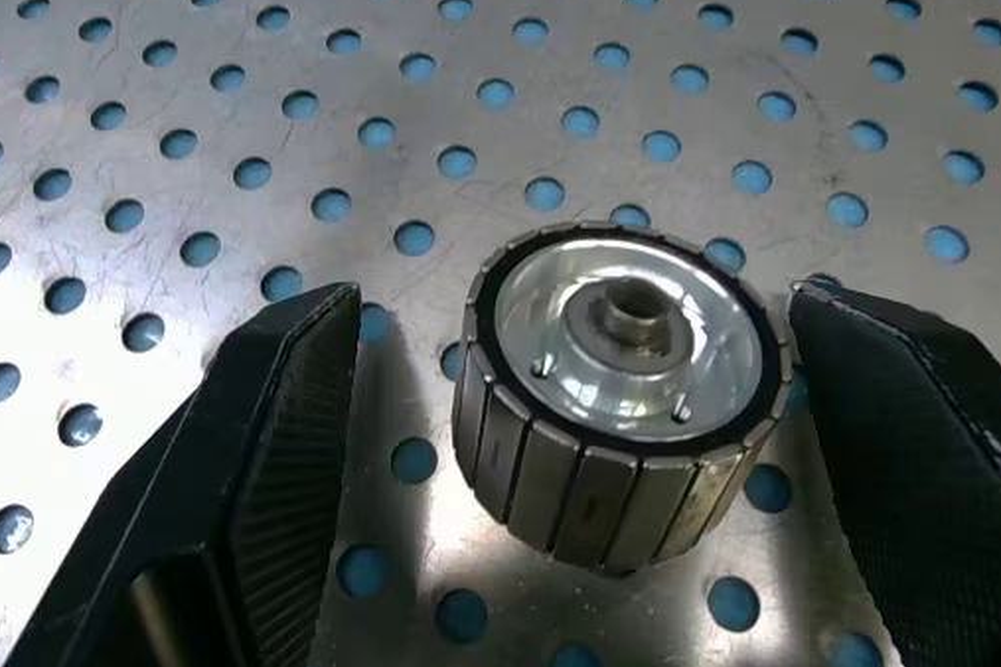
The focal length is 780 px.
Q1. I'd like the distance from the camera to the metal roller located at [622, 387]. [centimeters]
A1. 8.5 cm

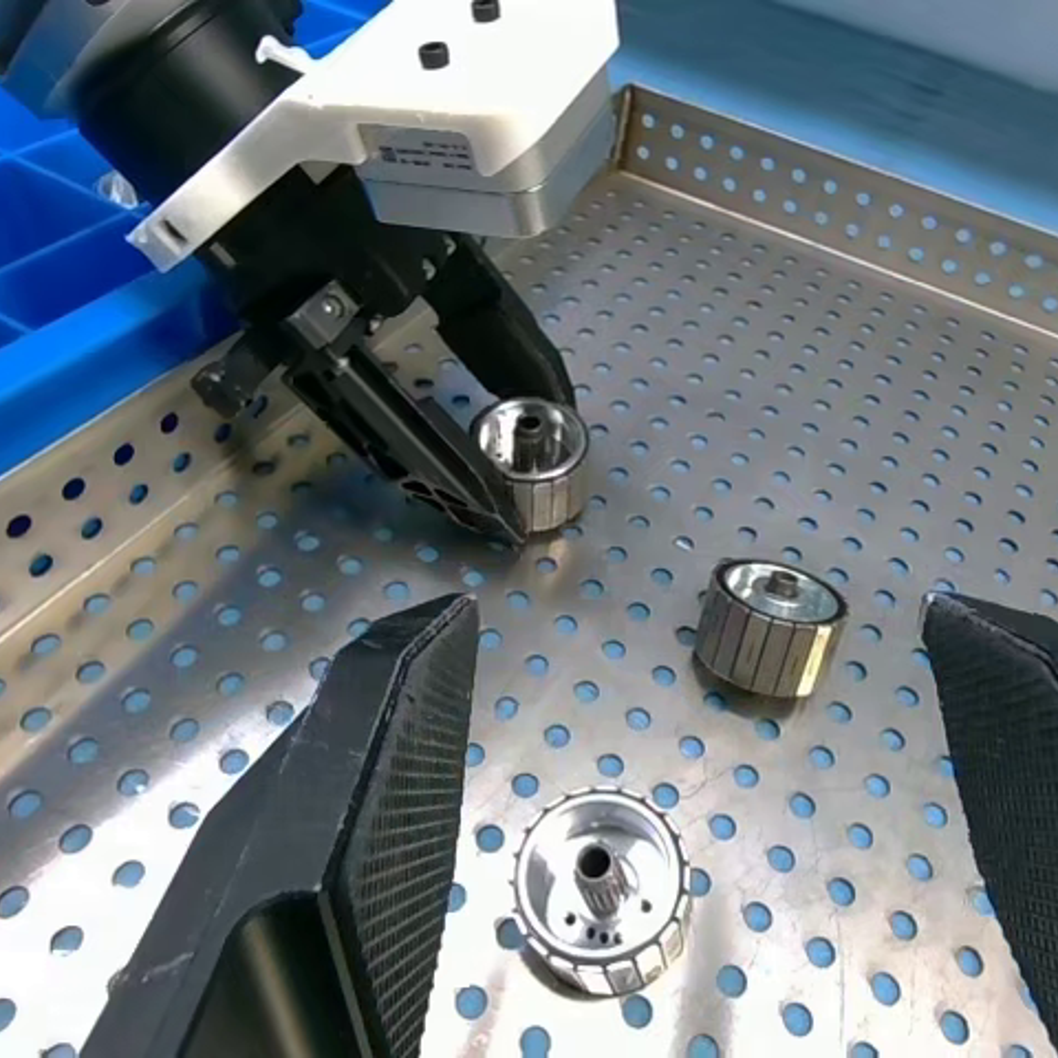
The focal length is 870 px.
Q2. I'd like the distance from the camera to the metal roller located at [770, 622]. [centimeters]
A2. 21.2 cm

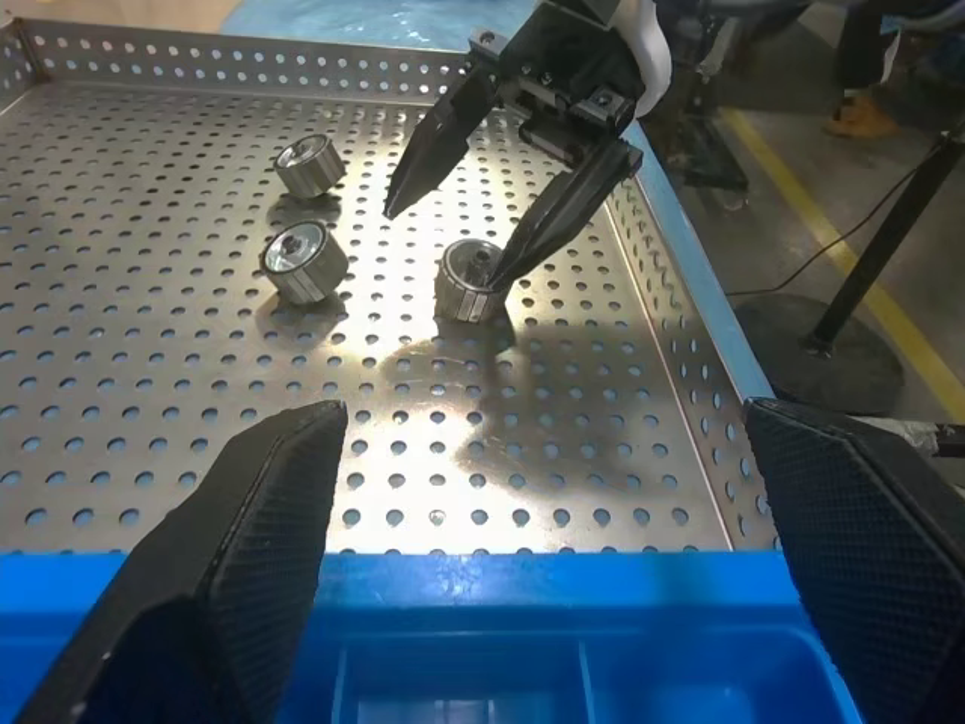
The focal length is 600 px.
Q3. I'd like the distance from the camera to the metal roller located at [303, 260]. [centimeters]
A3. 26.2 cm

